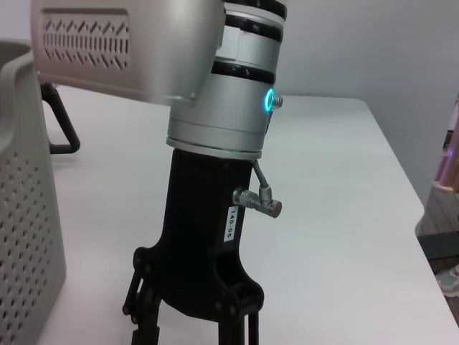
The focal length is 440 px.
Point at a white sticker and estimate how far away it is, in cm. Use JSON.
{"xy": [232, 218], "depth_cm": 21.4}
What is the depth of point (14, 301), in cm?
27.3
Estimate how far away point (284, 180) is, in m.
0.53
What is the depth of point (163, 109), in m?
0.73
